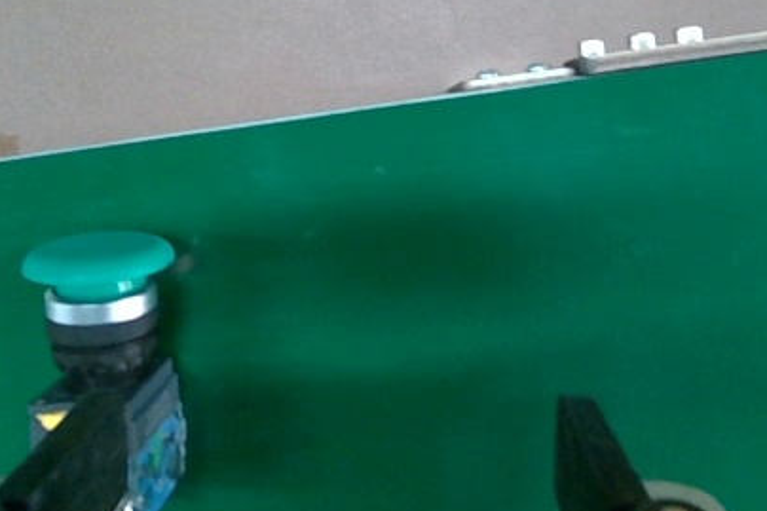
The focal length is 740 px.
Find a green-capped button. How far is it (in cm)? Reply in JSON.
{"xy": [93, 266], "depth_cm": 20.2}
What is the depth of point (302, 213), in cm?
21.5
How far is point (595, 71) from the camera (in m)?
0.21
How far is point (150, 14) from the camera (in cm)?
28.4
